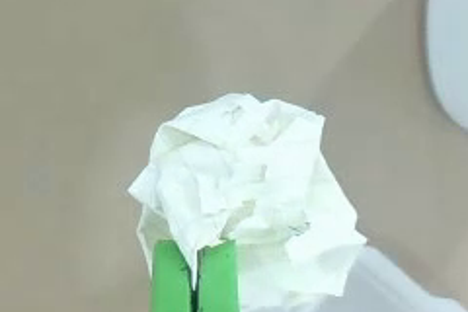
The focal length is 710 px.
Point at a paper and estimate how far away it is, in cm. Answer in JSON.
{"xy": [238, 170], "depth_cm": 13.7}
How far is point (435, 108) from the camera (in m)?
0.39
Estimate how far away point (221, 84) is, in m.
0.35
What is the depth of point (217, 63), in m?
0.35
